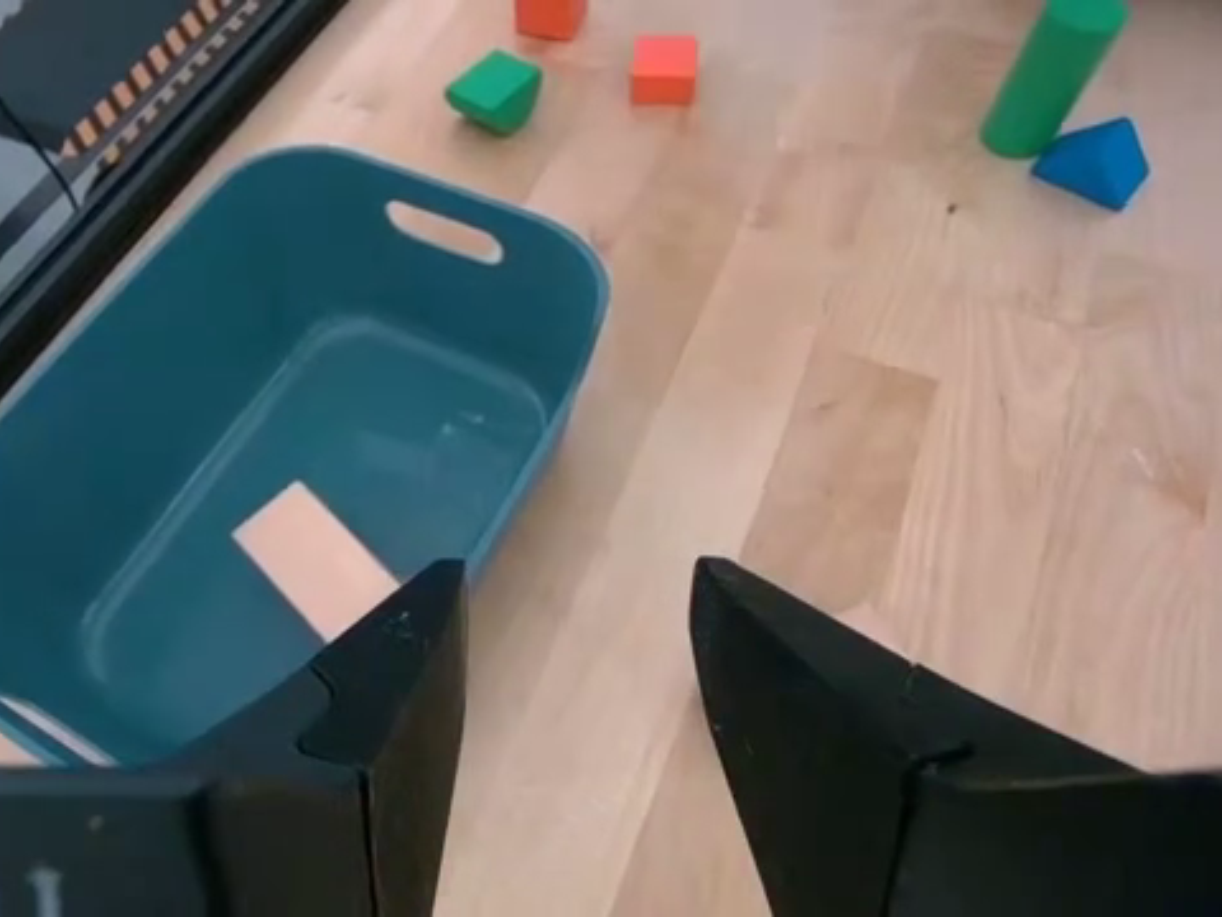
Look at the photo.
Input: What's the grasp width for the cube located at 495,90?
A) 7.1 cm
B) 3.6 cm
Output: B
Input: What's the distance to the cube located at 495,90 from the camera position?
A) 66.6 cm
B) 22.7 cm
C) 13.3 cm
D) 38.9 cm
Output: D
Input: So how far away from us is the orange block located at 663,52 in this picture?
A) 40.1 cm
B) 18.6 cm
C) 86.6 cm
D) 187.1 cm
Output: A
